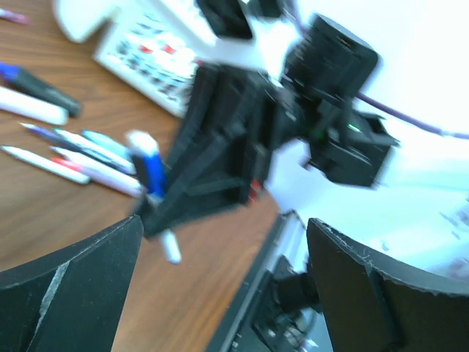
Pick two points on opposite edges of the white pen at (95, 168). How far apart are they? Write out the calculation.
Physical span ≈ 2.1 cm
Endpoints: (91, 179), (98, 163)
Span in pixels = √((98 − 91)² + (179 − 163)²) = 17 px
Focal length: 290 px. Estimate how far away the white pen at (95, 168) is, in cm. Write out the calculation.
Depth = focal length × physical span / span in pixels = 290 × 2.1 / 17 = 35.8 cm
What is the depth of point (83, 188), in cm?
32.3
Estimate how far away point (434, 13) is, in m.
0.53
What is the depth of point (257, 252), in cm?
55.5
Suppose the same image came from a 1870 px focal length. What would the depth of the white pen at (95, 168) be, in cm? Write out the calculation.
Depth = focal length × physical span / span in pixels = 1870 × 2.1 / 17 = 231.0 cm
